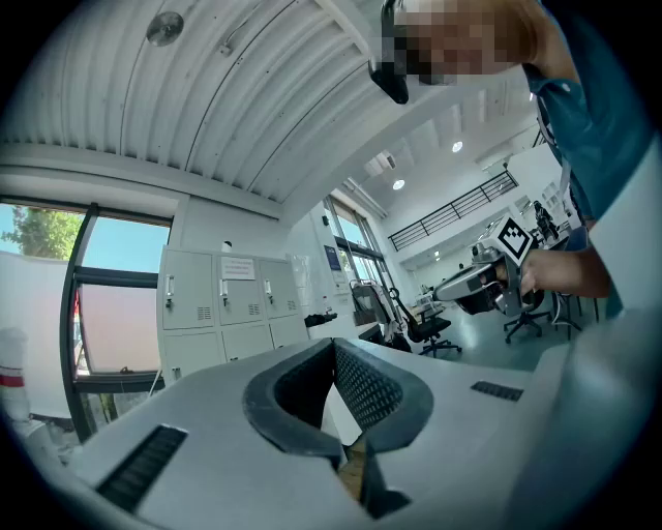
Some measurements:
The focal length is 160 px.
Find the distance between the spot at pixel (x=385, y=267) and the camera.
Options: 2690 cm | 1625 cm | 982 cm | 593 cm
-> 593 cm
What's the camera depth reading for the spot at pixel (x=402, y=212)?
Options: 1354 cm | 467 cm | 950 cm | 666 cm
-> 666 cm
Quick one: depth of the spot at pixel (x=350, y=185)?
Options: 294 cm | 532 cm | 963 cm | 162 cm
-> 532 cm
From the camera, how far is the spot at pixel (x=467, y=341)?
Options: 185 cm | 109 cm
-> 185 cm
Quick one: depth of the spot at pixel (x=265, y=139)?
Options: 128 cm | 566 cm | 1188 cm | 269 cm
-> 128 cm
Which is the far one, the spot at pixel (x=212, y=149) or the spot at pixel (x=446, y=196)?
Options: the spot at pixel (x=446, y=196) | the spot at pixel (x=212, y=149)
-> the spot at pixel (x=446, y=196)
